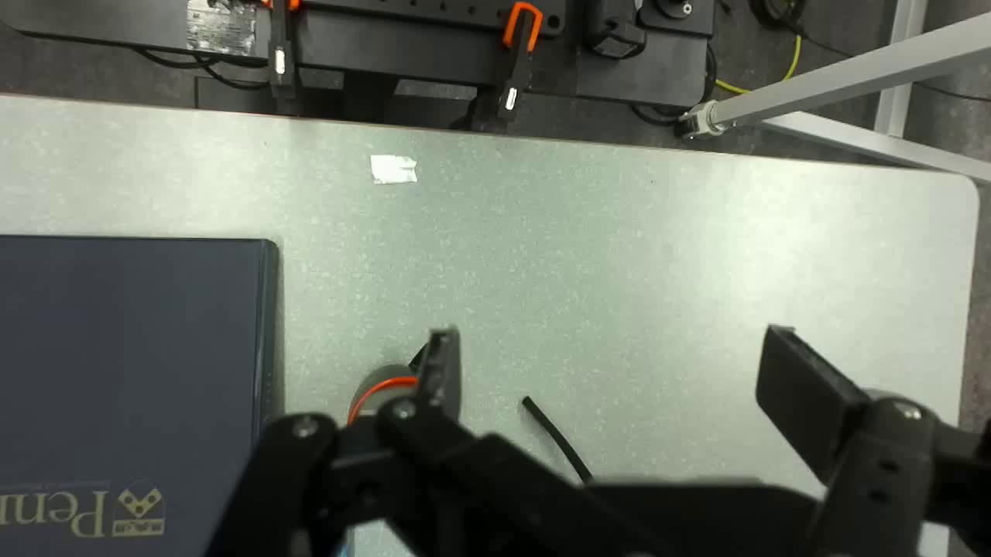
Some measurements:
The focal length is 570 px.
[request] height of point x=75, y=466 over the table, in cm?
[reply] 5.1 centimeters
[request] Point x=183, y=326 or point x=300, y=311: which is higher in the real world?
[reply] point x=183, y=326
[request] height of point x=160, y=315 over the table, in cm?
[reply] 4.0 centimeters
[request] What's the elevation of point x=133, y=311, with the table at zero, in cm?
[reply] 3.7 centimeters
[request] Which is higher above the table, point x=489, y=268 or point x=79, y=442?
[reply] point x=79, y=442
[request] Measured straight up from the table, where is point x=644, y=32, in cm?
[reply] 2.5 centimeters
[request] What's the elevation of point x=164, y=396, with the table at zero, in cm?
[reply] 5.2 centimeters
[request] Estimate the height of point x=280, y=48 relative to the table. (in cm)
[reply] 4.6 centimeters
